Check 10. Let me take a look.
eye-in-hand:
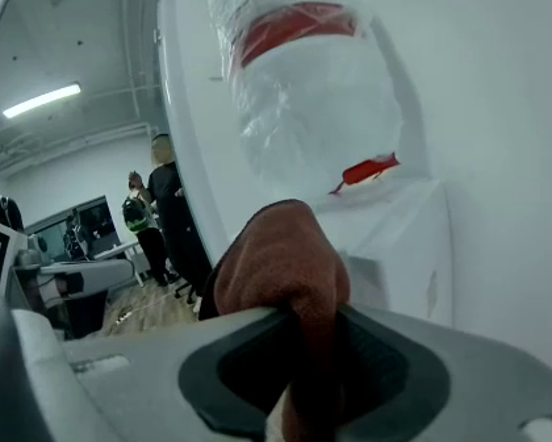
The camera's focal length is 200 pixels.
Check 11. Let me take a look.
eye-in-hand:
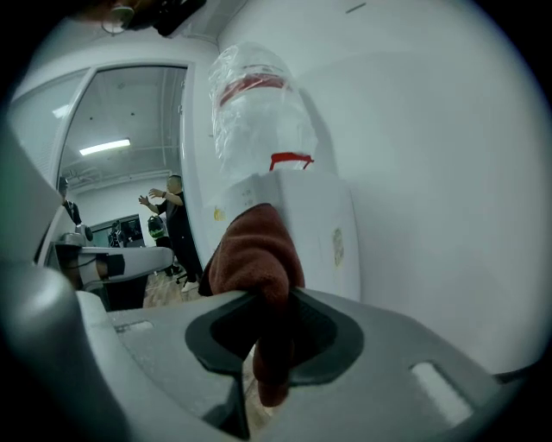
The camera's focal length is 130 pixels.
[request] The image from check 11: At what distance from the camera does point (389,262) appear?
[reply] Roughly 0.26 metres.
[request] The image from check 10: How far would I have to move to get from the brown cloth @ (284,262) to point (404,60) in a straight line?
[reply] About 0.39 metres apart.
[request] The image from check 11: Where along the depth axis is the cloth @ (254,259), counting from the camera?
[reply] Its depth is about 0.10 metres.
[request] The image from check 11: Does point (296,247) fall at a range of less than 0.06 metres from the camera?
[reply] no
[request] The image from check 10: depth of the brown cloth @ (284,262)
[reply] Looks like 0.10 metres.
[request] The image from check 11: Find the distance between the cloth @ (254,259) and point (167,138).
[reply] Around 4.07 metres, point to point.
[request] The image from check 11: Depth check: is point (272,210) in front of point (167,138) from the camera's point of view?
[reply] yes
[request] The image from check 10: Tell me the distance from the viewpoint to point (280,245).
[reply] That's 0.11 metres.
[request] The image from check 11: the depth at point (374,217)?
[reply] Approximately 0.28 metres.
